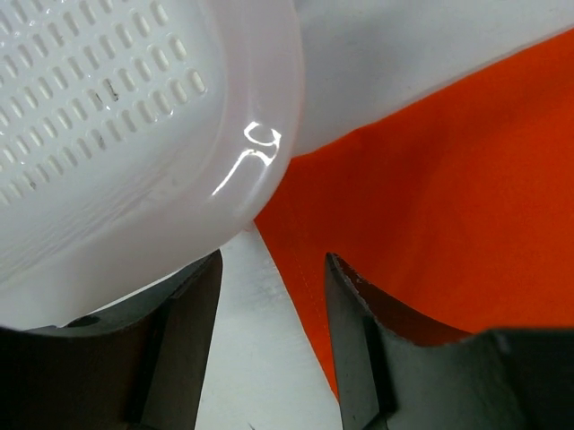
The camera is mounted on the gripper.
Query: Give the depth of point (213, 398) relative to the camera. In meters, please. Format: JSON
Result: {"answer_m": 0.218}
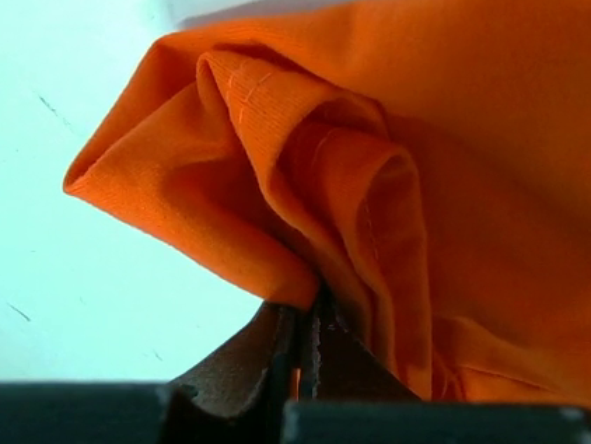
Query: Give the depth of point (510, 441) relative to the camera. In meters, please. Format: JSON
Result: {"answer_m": 0.031}
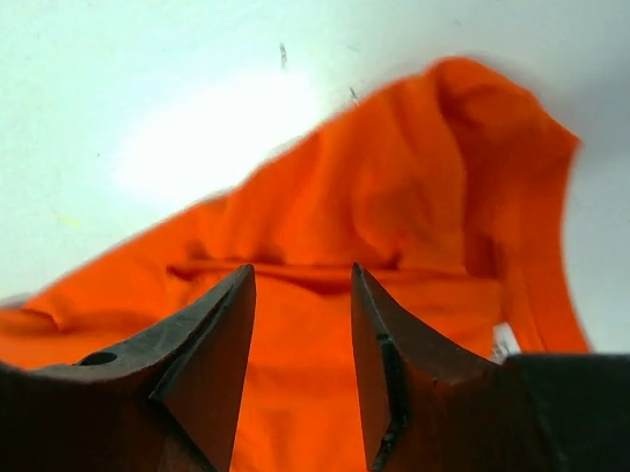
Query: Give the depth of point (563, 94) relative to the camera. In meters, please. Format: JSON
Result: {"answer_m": 0.177}
